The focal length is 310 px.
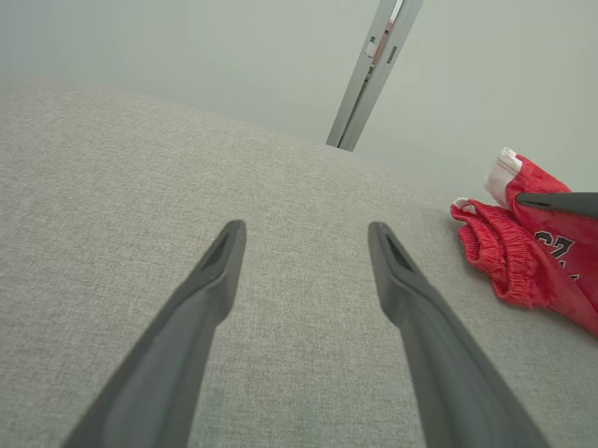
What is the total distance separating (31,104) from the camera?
0.302m

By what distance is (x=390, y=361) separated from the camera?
0.660 feet

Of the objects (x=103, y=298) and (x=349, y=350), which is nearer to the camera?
(x=103, y=298)

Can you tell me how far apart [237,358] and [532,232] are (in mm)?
284

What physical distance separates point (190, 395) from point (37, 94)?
414 millimetres

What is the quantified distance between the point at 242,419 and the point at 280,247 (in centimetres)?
12.0

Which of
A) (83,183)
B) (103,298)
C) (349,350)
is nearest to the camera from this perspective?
(103,298)

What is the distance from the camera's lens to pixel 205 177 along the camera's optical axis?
28.2 centimetres

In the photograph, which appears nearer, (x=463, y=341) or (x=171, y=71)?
(x=463, y=341)

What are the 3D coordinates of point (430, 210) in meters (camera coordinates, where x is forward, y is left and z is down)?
(0.365, -0.158, -0.017)

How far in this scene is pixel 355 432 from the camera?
0.550 ft

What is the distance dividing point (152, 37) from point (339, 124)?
0.454 metres

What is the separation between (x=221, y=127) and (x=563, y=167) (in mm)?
927

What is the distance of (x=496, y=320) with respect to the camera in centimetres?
25.6

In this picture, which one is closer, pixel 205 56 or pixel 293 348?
pixel 293 348

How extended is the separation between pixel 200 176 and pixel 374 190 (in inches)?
7.88

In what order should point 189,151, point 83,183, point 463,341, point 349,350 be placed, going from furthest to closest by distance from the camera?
point 189,151 > point 83,183 > point 349,350 > point 463,341

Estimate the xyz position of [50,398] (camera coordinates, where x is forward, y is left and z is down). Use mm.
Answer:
(137, 116, 82)

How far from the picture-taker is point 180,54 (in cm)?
63.5

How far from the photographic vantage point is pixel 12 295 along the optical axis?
0.161 metres

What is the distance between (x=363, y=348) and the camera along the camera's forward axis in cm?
20.2

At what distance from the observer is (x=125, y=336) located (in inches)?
6.50

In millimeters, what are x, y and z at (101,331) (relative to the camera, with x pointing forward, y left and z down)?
(163, 107, 59)
